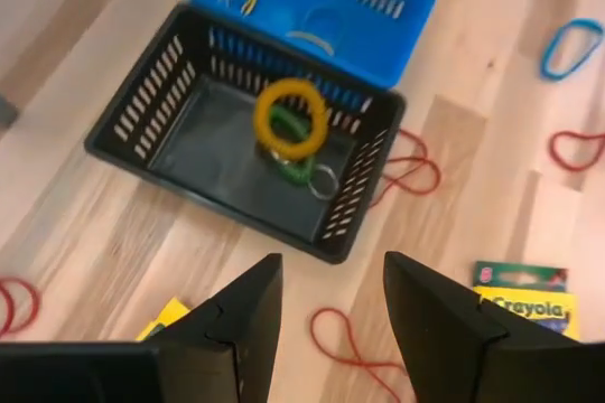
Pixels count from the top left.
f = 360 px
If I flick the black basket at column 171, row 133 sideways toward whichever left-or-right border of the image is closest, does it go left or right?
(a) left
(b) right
a
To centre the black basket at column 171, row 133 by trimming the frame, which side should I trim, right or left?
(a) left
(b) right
b
